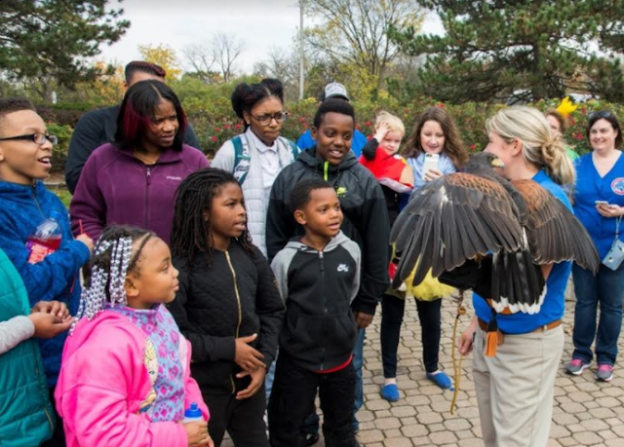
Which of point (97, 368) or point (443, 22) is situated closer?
point (97, 368)

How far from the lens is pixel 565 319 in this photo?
598 centimetres

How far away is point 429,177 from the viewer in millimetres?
4098

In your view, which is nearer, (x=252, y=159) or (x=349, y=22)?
(x=252, y=159)

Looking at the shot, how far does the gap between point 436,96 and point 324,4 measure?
68.2 ft

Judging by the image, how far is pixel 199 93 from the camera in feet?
98.6

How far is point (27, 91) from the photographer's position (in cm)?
2822

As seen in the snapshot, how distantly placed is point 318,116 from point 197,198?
1.16m

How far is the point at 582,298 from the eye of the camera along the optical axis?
477 cm

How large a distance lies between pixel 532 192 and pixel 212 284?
62.1 inches

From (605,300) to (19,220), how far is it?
15.4 feet

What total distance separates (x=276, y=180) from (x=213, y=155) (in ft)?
28.8

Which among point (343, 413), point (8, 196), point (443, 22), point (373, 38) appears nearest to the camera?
point (8, 196)

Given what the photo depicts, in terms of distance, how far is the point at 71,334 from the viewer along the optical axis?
1.97m

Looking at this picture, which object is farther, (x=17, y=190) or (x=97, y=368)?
(x=17, y=190)

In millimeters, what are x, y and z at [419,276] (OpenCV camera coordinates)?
(431, 211, 2061)

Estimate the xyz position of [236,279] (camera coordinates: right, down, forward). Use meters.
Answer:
(-0.38, 0.29, 2.60)

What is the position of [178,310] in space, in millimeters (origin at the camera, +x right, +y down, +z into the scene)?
(-641, 418, 2480)

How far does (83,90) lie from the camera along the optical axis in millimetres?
27531

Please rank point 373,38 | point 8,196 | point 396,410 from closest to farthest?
1. point 8,196
2. point 396,410
3. point 373,38

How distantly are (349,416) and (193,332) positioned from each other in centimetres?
120

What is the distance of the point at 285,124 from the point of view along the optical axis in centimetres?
1121

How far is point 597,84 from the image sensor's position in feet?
51.8
